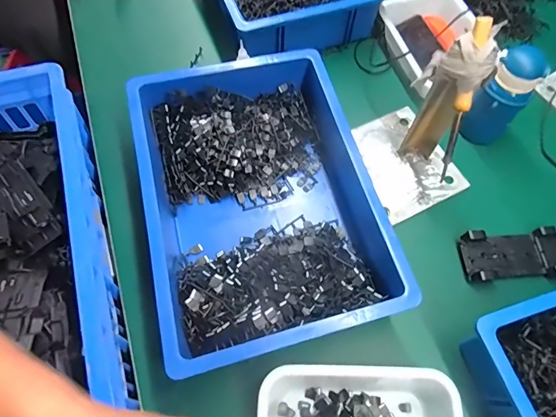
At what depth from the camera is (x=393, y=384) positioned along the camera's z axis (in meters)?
0.512

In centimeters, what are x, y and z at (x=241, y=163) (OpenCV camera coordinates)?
(-5.7, -7.3, 62.5)

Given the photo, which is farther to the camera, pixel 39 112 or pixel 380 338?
pixel 39 112

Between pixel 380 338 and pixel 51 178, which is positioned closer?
pixel 380 338

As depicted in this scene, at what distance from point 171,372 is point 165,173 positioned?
32.2 cm

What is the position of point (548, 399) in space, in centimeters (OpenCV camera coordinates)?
(32.0, 22.6, 43.1)

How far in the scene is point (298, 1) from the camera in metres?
0.813

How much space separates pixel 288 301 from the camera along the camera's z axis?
509 mm

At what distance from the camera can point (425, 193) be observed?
654 mm

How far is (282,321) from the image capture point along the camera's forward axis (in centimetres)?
49.0

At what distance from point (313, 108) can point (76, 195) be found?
407 millimetres

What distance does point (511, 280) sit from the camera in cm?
58.0

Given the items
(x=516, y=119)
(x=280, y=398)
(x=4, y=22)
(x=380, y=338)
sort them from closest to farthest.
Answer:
(x=280, y=398), (x=380, y=338), (x=516, y=119), (x=4, y=22)

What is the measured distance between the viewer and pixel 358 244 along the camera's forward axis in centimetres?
60.8

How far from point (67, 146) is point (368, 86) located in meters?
0.589

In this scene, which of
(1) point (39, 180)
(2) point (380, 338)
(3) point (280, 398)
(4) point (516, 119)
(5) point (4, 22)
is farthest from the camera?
(5) point (4, 22)

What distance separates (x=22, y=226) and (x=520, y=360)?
0.726 m

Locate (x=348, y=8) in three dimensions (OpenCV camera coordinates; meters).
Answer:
(0.135, -0.379, 0.716)

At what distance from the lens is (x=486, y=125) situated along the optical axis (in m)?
0.649

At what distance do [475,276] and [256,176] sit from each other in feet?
1.264

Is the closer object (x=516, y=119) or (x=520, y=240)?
(x=520, y=240)

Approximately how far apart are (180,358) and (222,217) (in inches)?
9.75

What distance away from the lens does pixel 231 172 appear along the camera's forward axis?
62.4cm
